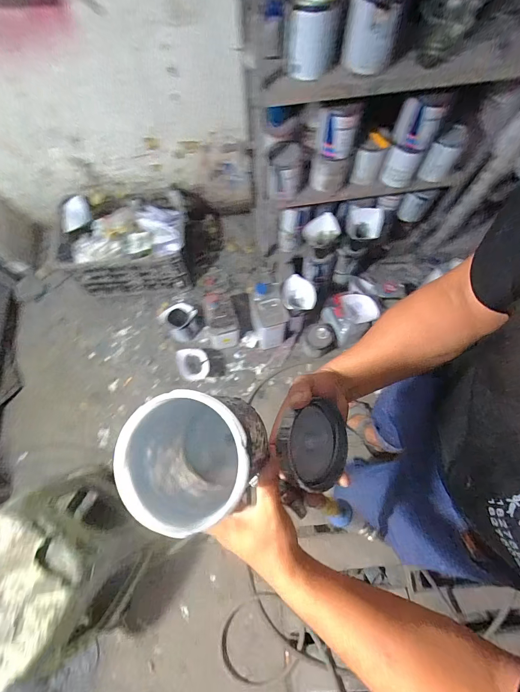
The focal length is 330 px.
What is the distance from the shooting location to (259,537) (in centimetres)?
31.0

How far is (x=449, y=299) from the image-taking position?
1.296 feet

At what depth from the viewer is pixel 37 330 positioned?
1507mm

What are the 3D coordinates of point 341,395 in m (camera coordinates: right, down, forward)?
(0.100, 0.061, 0.402)

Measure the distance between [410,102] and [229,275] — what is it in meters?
0.944

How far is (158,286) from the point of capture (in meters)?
1.454

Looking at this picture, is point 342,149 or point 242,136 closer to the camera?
point 342,149

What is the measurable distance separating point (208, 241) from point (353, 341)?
32.93 inches

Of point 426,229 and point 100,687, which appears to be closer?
point 100,687

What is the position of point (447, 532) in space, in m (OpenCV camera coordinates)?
(0.287, 0.286, 0.500)

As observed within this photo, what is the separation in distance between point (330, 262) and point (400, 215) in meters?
0.361

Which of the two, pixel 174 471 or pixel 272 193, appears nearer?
pixel 174 471

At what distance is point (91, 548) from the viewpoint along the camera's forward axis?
787mm

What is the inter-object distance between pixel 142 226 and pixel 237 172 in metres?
0.477

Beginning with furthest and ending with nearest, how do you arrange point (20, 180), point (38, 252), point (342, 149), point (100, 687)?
point (38, 252)
point (20, 180)
point (100, 687)
point (342, 149)

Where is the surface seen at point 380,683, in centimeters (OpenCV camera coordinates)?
(10.0, 28.1, 27.1)

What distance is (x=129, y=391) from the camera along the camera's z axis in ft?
4.494

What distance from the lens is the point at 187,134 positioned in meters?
1.213

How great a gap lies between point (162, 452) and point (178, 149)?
1325 mm

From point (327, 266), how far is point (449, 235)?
55.6cm

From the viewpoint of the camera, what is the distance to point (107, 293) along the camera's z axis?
1.440 metres

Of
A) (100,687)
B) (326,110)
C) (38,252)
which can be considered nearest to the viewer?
(326,110)

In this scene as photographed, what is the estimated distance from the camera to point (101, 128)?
44.21 inches
